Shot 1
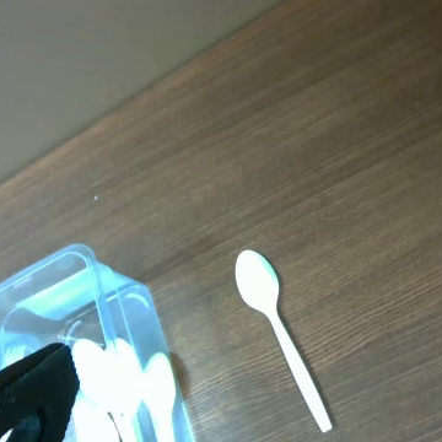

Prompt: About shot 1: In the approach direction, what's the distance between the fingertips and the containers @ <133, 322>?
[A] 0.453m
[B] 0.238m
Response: B

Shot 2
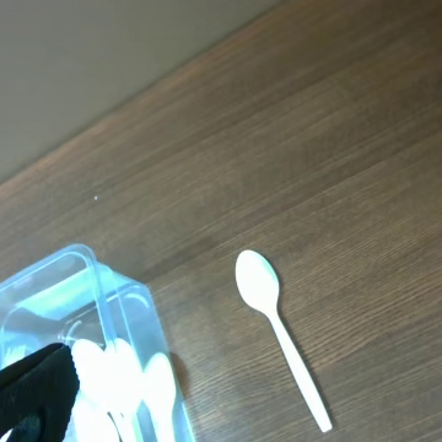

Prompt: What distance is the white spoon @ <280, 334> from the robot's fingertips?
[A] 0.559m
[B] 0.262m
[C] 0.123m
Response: B

